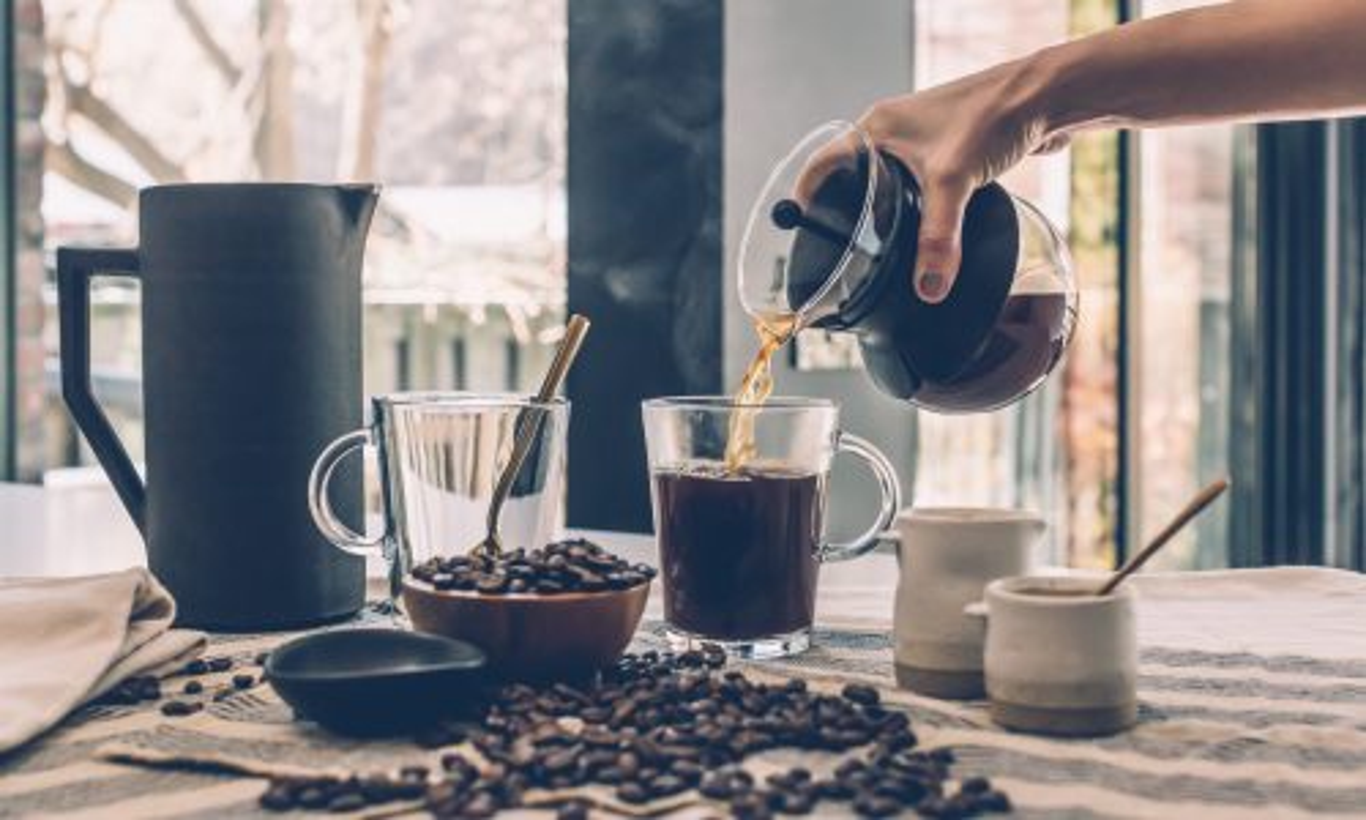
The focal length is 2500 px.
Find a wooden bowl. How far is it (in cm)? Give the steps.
Location: (534, 627)
Endpoints: (408, 613), (635, 632)
Size in the image = sqrt((635 - 408)^2 + (632 - 613)^2) = 228 px
Actual size: about 9.3 cm
Distance from the camera = focal length * actual size / size in the image = 2500 * 9.3 / 228 = 102.0 cm
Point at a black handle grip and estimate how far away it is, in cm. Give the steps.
Location: (80, 367)
Endpoints: (75, 250), (143, 534)
Size in the image = sqrt((143 - 75)^2 + (534 - 250)^2) = 292 px
Actual size: about 13.7 cm
Distance from the camera = focal length * actual size / size in the image = 2500 * 13.7 / 292 = 117.3 cm
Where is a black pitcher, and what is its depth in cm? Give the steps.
Location: (233, 392)
Endpoints: (228, 184), (244, 627)
Size in the image = sqrt((244 - 228)^2 + (627 - 184)^2) = 443 px
Actual size: about 20.2 cm
Distance from the camera = focal length * actual size / size in the image = 2500 * 20.2 / 443 = 114.0 cm
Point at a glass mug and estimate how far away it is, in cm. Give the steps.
Location: (749, 517)
Endpoints: (739, 654), (758, 405)
Size in the image = sqrt((758 - 739)^2 + (654 - 405)^2) = 250 px
Actual size: about 11.0 cm
Distance from the camera = focal length * actual size / size in the image = 2500 * 11.0 / 250 = 110.0 cm
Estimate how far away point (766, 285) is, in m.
1.137
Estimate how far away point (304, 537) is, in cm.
114.7
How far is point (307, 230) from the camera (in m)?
1.151
